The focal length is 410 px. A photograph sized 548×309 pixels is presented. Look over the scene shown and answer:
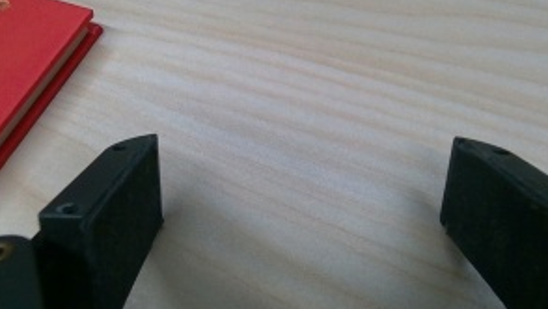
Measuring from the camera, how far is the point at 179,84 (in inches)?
4.82

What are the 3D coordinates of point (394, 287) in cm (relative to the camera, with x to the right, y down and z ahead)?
(2.8, 3.1, 9.8)

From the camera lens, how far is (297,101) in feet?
0.397

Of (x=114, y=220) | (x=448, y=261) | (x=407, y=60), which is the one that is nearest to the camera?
(x=114, y=220)

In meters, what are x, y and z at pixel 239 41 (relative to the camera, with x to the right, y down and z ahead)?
(-0.011, -0.037, 0.131)

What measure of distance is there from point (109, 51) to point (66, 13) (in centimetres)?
1.6

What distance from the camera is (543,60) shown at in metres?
0.130

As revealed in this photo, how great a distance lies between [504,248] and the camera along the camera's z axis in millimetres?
73

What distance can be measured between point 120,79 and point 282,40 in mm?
53

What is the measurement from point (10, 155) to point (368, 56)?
11.0 cm

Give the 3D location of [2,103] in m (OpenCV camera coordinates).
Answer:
(-0.073, -0.014, 0.105)

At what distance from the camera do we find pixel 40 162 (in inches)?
4.31

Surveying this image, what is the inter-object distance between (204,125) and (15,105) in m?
0.050

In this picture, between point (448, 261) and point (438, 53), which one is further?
point (438, 53)

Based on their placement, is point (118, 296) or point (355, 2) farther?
point (355, 2)

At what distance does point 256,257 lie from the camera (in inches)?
3.93

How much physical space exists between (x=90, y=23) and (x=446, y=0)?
0.123 m

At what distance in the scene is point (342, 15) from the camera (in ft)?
0.451

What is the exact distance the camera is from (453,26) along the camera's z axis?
136 mm

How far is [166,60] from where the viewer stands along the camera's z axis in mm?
127

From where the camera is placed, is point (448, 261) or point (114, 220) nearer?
point (114, 220)

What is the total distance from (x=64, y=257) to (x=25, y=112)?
0.072m

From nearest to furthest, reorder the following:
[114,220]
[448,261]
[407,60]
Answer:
[114,220], [448,261], [407,60]
